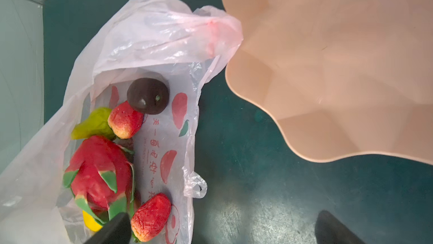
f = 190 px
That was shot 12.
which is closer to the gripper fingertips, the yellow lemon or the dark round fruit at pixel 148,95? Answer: The dark round fruit
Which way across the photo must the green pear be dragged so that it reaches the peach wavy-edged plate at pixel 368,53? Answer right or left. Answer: Right
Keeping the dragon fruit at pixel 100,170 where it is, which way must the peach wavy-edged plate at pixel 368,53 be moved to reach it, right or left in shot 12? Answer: Left
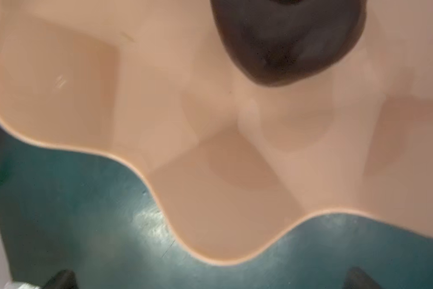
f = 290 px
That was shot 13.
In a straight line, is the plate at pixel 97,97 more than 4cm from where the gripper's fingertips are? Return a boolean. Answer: True
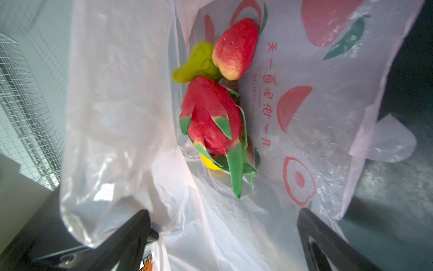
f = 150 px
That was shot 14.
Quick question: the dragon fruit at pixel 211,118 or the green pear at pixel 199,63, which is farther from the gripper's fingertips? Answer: The green pear
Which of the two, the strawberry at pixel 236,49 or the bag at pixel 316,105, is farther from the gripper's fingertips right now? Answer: The strawberry
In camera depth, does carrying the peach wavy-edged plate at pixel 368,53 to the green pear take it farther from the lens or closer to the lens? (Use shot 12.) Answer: Farther
